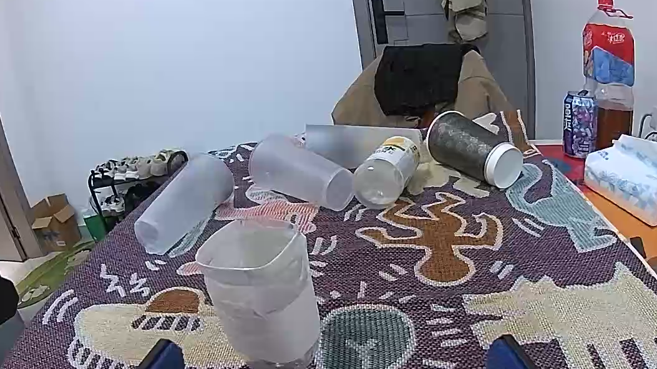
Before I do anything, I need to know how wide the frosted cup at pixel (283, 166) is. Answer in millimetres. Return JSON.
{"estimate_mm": 66}

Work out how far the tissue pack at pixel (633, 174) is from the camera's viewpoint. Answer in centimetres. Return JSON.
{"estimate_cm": 37.2}

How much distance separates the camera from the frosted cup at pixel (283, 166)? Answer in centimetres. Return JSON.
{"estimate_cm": 52.7}

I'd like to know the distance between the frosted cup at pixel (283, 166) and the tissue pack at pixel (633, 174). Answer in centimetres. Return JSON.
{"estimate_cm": 47.6}

